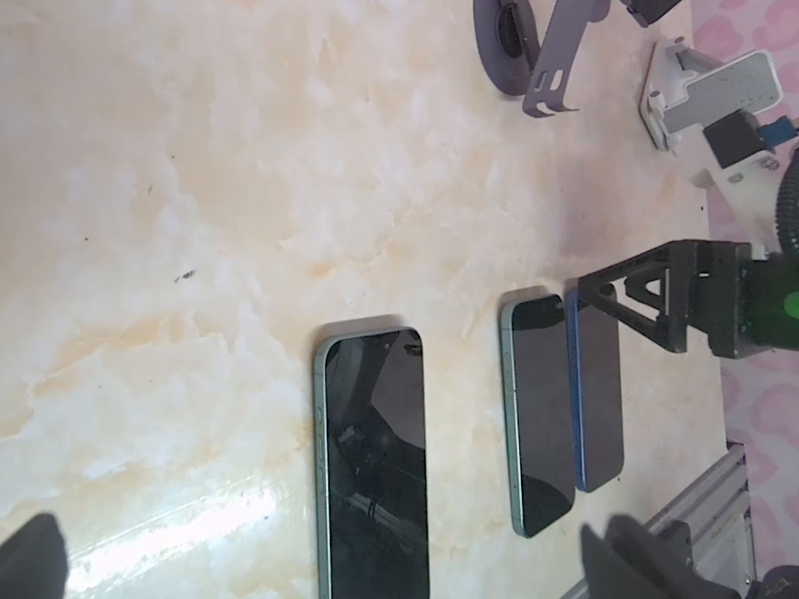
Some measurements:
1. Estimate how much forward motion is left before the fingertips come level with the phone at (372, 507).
130 mm
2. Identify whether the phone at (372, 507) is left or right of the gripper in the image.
right
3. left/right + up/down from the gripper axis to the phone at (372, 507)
26 mm to the right, then 154 mm down
